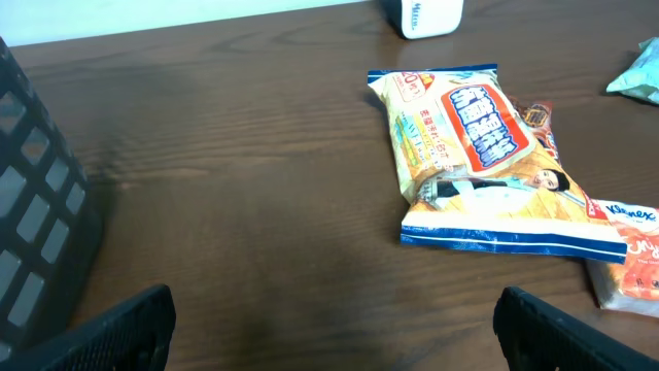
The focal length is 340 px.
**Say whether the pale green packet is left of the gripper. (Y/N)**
N

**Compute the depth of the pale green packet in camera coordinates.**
34 cm

